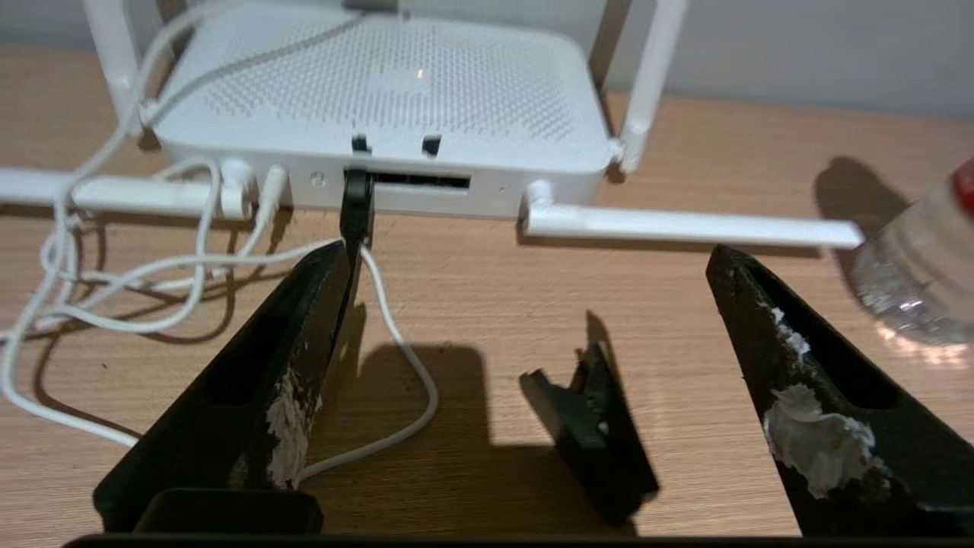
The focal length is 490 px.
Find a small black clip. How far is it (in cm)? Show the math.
Position in the image: (589, 434)
Edges: (571, 380), (638, 509)
Size in the image = sqrt((638 - 571)^2 + (509 - 380)^2) = 145 px
Real size: about 5.2 cm
Distance = focal length * real size / size in the image = 490 * 5.2 / 145 = 17.6 cm
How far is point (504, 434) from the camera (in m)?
0.181
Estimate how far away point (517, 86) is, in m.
0.247
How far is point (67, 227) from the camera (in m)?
0.191
